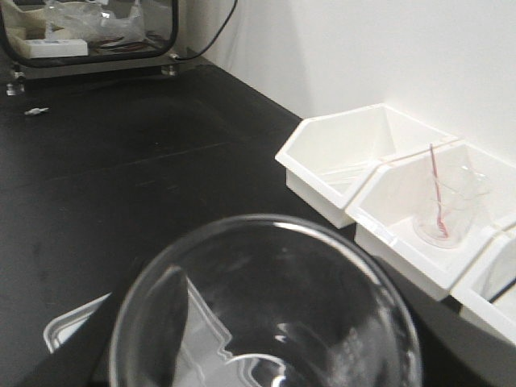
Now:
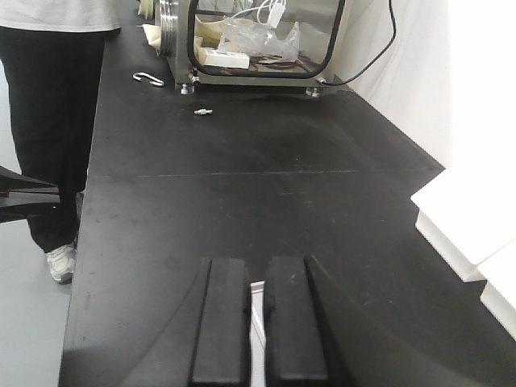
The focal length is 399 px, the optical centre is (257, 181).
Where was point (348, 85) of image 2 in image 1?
[205, 57]
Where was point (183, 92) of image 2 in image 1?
[10, 93]
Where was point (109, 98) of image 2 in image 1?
out of view
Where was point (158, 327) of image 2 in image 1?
out of view
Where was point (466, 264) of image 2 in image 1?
[335, 211]
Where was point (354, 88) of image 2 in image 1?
[212, 60]
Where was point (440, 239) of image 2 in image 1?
[309, 193]
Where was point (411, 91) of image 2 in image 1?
[264, 52]
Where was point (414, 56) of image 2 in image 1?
[258, 15]
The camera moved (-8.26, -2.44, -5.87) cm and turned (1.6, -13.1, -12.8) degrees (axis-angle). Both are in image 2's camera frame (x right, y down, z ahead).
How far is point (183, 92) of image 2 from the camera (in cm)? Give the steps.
Match in image 1: (10, 93)
Lens distortion: small
With the camera's turn undone = (10, 93) rotated by (-1.6, 13.1, 12.8) degrees = (144, 75)
Shift in x = 144 - 183 = -39 px
Pixels from centre = 144 - 257 = -113 px
Depth = (focal length * move right - pixels from centre * move ahead) / shift = (399 * (-8.26) - (-113) * (-5.87)) / (-39) = (-3295.74 - 663.31) / (-39) = -3959.05 / (-39) = 101.5 cm
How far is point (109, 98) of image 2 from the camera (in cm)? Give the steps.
Match in image 1: out of view, so can't triangulate
Depth: about 95.1 cm
